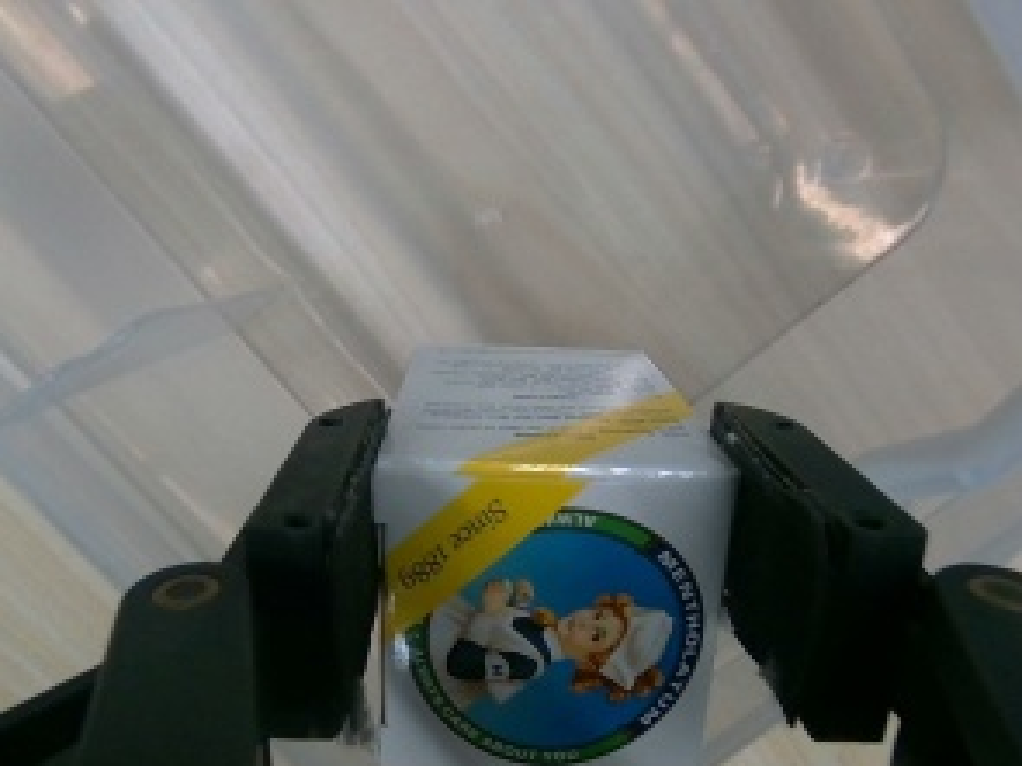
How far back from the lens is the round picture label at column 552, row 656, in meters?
0.085m
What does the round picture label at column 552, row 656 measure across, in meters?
0.032m
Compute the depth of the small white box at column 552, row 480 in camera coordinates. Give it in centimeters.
8.1cm
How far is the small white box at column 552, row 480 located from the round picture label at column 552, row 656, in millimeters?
21mm
